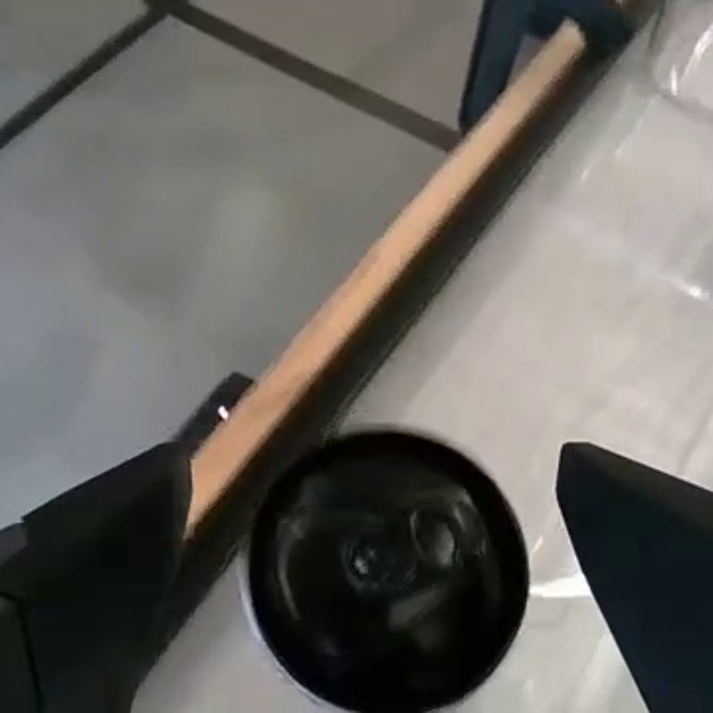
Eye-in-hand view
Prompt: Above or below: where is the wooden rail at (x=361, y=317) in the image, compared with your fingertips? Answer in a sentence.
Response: In the image, the wooden rail at (x=361, y=317) is above the fingertips.

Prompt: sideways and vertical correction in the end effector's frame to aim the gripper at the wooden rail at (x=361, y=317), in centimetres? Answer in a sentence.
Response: It's 0.6cm right and 2.9cm down in the gripper's frame.

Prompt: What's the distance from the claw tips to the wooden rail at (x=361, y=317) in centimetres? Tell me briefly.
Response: Approximately 20.0cm.

